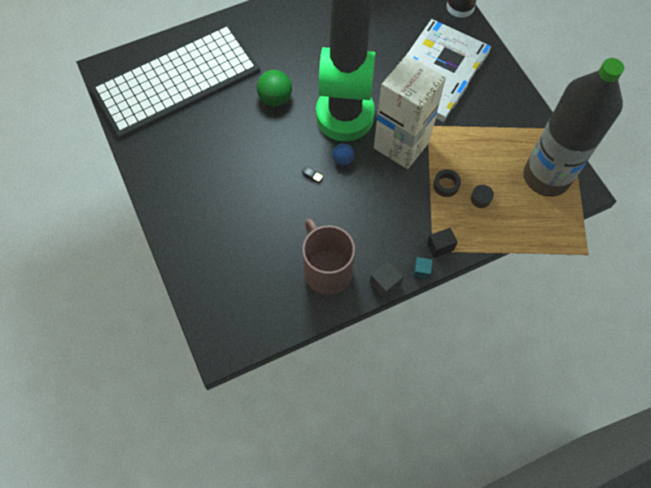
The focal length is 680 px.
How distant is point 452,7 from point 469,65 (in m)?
0.149

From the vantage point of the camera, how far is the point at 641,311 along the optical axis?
1921mm

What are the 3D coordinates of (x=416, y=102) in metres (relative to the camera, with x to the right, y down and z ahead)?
(0.143, -0.222, 1.071)

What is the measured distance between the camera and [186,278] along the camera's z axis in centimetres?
116.2

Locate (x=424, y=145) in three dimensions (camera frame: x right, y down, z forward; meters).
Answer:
(0.181, -0.181, 1.247)

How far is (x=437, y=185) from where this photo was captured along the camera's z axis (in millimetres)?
1212

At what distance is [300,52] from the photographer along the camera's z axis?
1.354 metres

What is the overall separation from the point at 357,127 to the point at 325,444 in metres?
0.912

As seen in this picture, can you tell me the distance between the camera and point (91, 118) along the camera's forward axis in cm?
218.3

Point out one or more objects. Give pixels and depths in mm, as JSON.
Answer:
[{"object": "USB stick", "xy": [311, 174], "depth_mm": 1231}]

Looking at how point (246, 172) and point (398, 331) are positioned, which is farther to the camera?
point (398, 331)

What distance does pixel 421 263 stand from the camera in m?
1.145

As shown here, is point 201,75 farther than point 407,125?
Yes

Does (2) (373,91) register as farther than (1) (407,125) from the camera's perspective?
Yes

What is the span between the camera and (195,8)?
2.363 m

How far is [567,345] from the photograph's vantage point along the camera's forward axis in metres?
1.883

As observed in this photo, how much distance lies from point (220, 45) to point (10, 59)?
1.280m

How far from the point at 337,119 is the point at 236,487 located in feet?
3.318
